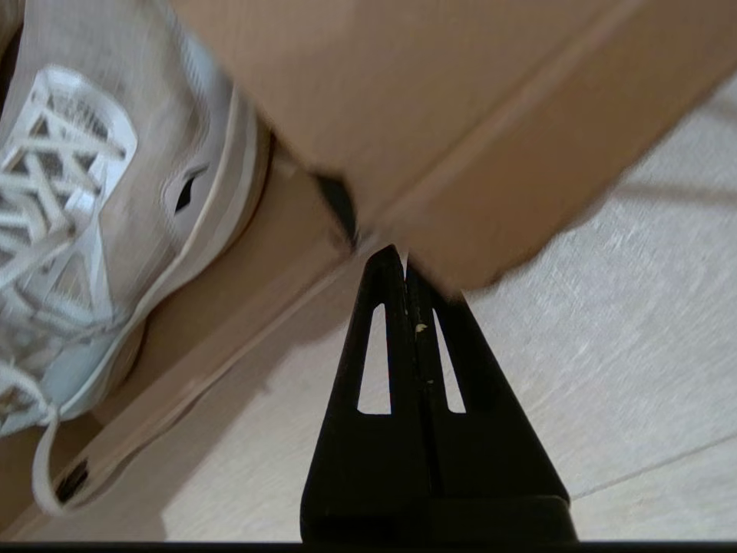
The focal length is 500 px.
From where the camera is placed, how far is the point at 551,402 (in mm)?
246

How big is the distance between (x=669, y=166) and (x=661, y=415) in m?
0.116

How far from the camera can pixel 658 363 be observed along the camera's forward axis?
0.739 feet

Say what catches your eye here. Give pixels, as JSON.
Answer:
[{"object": "black tape", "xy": [337, 203]}]

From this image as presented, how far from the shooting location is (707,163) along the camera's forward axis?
0.192 metres

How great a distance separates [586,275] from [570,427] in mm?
81

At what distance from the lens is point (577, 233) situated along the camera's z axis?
21.5 cm

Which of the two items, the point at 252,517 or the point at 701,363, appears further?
the point at 252,517

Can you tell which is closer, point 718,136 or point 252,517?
point 718,136

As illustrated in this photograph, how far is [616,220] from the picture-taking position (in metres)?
0.208

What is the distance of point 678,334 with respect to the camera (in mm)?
219

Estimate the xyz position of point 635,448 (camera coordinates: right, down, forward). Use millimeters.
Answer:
(130, 84, 240)

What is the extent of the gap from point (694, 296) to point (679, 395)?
0.158 ft

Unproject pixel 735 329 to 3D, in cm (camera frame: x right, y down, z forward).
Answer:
(15.8, 2.3, 21.1)

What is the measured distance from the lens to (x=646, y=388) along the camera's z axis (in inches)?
9.05

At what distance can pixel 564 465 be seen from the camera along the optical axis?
0.844ft

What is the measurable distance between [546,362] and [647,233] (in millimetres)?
74
